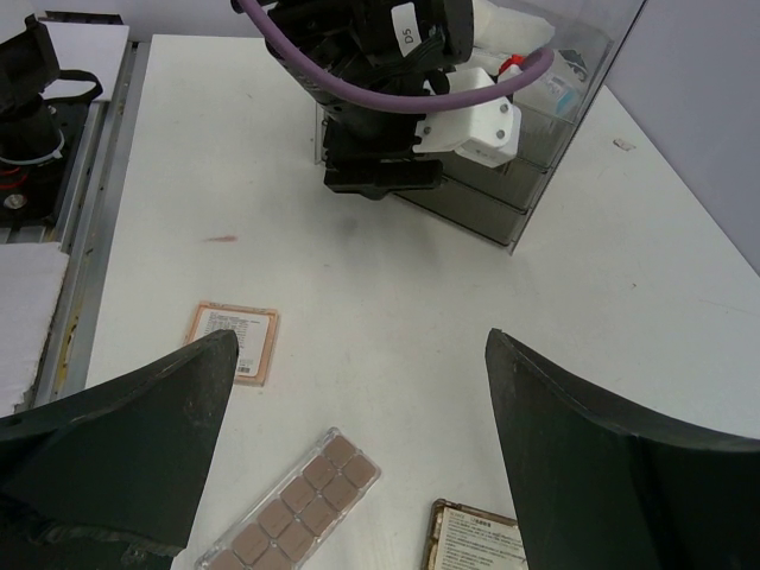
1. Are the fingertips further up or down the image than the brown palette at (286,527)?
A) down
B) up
B
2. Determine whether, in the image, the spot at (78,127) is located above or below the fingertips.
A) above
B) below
A
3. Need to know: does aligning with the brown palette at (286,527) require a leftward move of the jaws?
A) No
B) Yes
B
